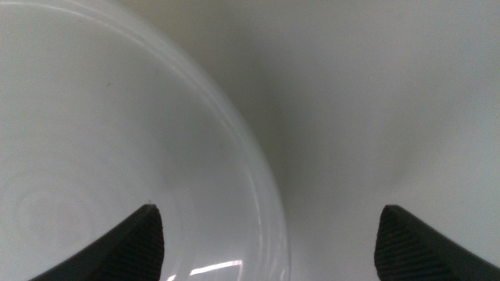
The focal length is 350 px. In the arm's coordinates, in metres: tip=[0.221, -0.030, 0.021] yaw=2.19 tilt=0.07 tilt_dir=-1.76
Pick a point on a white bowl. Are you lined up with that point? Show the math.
White bowl: at (126, 136)
Spot straight below the gripper: (266, 214)
Offset right in the image ≈ -0.051 m
Offset up in the image ≈ 0.030 m
Image right, in the arm's axes = (cos(yaw), sin(yaw)) = (cos(2.19), sin(2.19)) = (-0.580, 0.814)
Image up, in the arm's axes = (-sin(yaw), cos(yaw)) = (-0.814, -0.580)
Move = offset right × image right + offset up × image up = -0.051 × (-0.580, 0.814) + 0.030 × (-0.814, -0.580) = (0.005, -0.059) m
New position = tip + move = (0.221, -0.030) + (0.005, -0.059) = (0.226, -0.089) m
Distance to move = √(0.005² + (-0.059)²) = 0.059 m
Lined up (within 0.02 m)? 0.059 ≥ 0.02, so no
